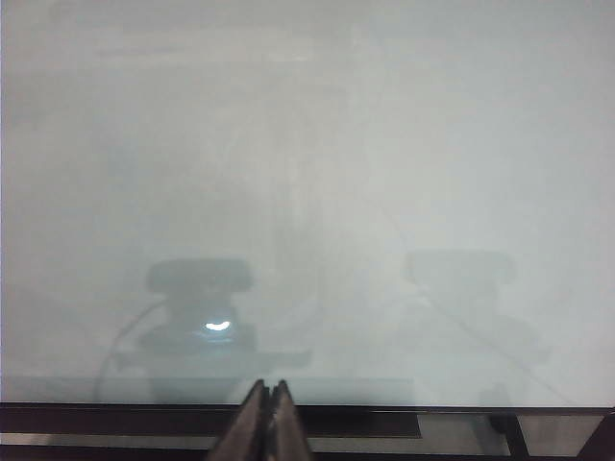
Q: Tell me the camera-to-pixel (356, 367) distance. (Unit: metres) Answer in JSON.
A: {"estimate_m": 0.448}
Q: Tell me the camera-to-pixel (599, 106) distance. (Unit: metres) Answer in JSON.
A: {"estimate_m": 0.284}
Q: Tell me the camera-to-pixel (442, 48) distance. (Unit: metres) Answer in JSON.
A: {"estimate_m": 0.262}
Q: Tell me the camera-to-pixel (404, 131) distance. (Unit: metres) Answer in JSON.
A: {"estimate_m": 0.293}
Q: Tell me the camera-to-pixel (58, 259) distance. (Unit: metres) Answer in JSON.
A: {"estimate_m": 0.370}
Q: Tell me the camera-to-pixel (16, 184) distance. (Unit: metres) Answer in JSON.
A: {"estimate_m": 0.323}
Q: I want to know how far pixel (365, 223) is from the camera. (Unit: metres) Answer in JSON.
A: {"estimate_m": 0.342}
